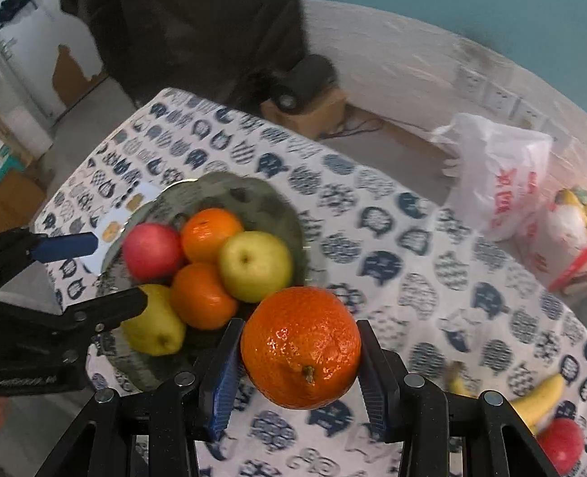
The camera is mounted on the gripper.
If I'm looking through this camera, how far away is the spot at pixel column 287, row 296? -> 10.4 cm
If I'm looking through this camera, how far away is the spot at pixel column 263, row 245? -> 22.8 cm
If I'm looking through this camera, how far away is the spot at pixel column 509, row 348? -> 20.3 cm
If I'm looking through this camera, how far away is the spot at pixel column 254, row 84? -> 77.3 cm
